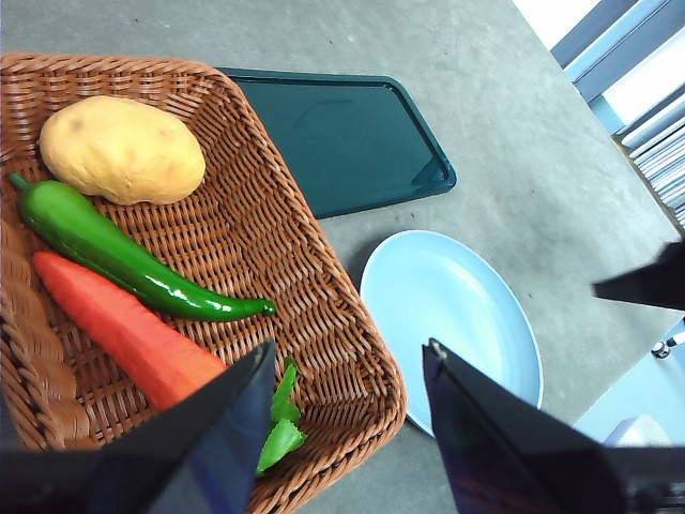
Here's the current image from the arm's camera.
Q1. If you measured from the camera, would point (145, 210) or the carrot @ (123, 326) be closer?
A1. carrot @ (123, 326)

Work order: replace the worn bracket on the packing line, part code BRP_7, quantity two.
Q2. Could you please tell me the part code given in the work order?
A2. BRP_7

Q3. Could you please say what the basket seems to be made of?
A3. Woven wicker or rattan-like material

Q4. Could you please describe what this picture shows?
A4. A gripper is over a grey surface with a brown woven basket holding a potato, a green pepper and a carrot, beside a dark green tray and a light blue plate.

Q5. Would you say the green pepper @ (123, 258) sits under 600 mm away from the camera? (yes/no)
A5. Yes

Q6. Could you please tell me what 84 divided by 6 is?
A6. 14

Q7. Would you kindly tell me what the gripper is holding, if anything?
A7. Nothing, as far as can be seen

